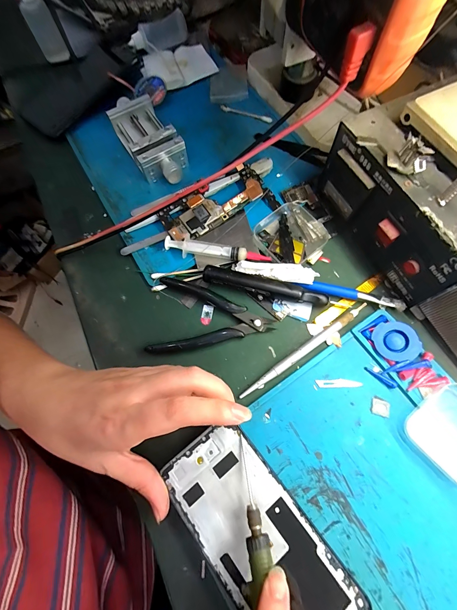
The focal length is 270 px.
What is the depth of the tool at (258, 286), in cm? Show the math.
Edge pixels: (203, 272), (328, 300)
Physical span parallel to the image plane ≈ 12.7 cm
Span in the image = √((328 − 203)² + (300 − 272)²) = 128 px
Depth = focal length × physical span / span in the image = 270 × 12.7 / 128 = 26.8 cm
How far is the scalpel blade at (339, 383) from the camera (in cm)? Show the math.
Edge pixels: (315, 383), (361, 383)
Physical span parallel to the image plane ≈ 4.1 cm
Span in the image = 361 − 315 = 46 px
Depth = focal length × physical span / span in the image = 270 × 4.1 / 46 = 24.1 cm
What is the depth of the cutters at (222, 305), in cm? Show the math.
Edge pixels: (144, 349), (273, 327)
Physical span parallel to the image plane ≈ 12.9 cm
Span in the image = √((273 − 144)² + (349 − 327)²) = 131 px
Depth = focal length × physical span / span in the image = 270 × 12.9 / 131 = 26.6 cm
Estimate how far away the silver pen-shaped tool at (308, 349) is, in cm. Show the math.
Edge pixels: (240, 399), (366, 303)
Physical span parallel to the image plane ≈ 14.5 cm
Span in the image = √((366 − 240)² + (399 − 303)²) = 158 px
Depth = focal length × physical span / span in the image = 270 × 14.5 / 158 = 24.8 cm
